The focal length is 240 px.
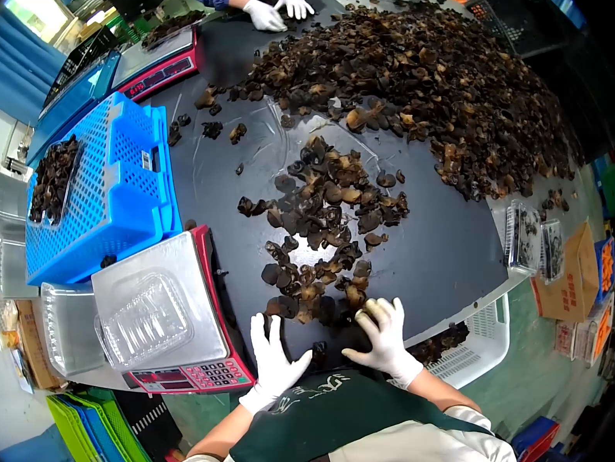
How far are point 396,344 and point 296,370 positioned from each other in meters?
0.18

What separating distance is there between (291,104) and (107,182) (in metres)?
0.41

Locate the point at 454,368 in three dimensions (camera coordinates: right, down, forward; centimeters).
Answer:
(58.1, 51.7, 67.5)

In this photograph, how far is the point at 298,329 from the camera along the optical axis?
1.404 feet

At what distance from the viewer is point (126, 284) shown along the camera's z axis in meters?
0.34

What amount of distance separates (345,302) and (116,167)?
1.640ft

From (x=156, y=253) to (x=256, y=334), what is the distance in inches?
8.90

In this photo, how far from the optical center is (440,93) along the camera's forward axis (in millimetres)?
416

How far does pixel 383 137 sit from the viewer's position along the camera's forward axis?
47.8 cm

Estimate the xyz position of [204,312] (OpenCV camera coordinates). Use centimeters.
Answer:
(-16.2, 12.9, 33.6)

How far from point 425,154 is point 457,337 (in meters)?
0.80

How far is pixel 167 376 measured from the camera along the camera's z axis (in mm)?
351

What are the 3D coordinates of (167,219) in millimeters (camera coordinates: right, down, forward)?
(-300, -25, 448)

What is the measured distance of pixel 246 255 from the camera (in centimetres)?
44.9

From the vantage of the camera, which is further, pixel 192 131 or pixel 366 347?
pixel 192 131

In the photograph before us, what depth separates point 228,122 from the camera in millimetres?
507

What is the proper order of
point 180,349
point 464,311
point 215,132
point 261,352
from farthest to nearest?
point 215,132
point 464,311
point 261,352
point 180,349

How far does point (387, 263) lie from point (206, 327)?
342mm

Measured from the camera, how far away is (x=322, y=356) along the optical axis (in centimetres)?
39.8

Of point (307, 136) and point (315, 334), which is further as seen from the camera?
point (307, 136)

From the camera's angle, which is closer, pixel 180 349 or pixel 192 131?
pixel 180 349

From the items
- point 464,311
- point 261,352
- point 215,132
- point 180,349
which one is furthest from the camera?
point 215,132

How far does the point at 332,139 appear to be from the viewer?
1.585 feet
